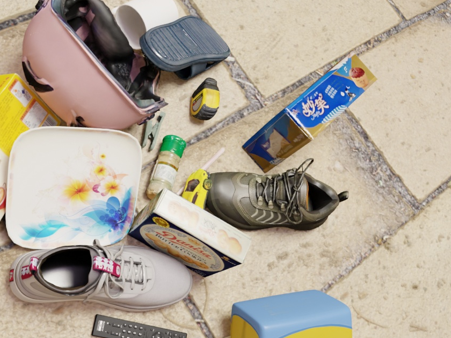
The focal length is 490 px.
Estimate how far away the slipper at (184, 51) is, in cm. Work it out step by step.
Edges: (152, 63), (214, 30)
Real size across the line of sight ~ 12.4 cm
Size in pixels = sqrt((214 - 152)**2 + (63 - 30)**2) = 70 px
Depth = focal length * real size / size in pixels = 490 * 12.4 / 70 = 86.8 cm
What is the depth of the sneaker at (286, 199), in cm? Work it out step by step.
Edges: (209, 211), (347, 191)
Real size across the line of sight ~ 22.6 cm
Size in pixels = sqrt((347 - 209)**2 + (211 - 191)**2) = 139 px
Depth = focal length * real size / size in pixels = 490 * 22.6 / 139 = 79.7 cm
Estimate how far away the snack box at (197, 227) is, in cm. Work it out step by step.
Edges: (143, 208), (241, 263)
Real size across the line of sight ~ 16.5 cm
Size in pixels = sqrt((241 - 143)**2 + (263 - 208)**2) = 112 px
Depth = focal length * real size / size in pixels = 490 * 16.5 / 112 = 72.2 cm
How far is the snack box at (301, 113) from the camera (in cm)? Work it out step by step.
Edges: (253, 161), (367, 67)
Real size across the line of sight ~ 26.0 cm
Size in pixels = sqrt((367 - 253)**2 + (161 - 67)**2) = 148 px
Depth = focal length * real size / size in pixels = 490 * 26.0 / 148 = 86.1 cm
